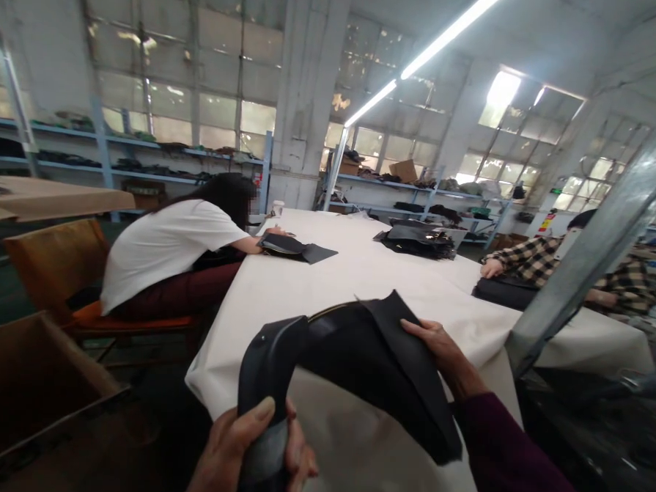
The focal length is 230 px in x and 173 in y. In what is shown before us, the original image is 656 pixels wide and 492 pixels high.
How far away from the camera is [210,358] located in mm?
416

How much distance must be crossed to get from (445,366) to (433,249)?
101.4 centimetres

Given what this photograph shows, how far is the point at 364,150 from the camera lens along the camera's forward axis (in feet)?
13.114

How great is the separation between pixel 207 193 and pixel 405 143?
4.532 m

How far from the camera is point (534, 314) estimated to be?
0.437 meters

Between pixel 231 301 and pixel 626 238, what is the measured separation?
80.3cm

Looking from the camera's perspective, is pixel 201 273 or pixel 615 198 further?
pixel 201 273

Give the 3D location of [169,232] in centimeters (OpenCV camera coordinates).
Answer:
(-56.9, -6.4, 87.0)

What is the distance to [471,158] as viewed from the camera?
452.7 centimetres

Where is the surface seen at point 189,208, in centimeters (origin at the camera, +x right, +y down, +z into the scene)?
(-50.4, -18.4, 87.6)

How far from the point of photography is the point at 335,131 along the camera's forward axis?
3.613 meters

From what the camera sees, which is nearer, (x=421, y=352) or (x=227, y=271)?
(x=421, y=352)

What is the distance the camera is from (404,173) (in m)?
3.690

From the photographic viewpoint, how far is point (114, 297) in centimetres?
87.5

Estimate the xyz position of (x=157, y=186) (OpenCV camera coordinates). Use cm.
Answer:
(-319.6, -148.4, 455.4)

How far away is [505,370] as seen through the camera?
1.506 ft

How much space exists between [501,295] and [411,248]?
21.70 inches

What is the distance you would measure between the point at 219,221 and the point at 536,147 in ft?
22.618

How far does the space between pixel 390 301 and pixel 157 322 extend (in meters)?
0.959

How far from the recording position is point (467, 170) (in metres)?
4.635
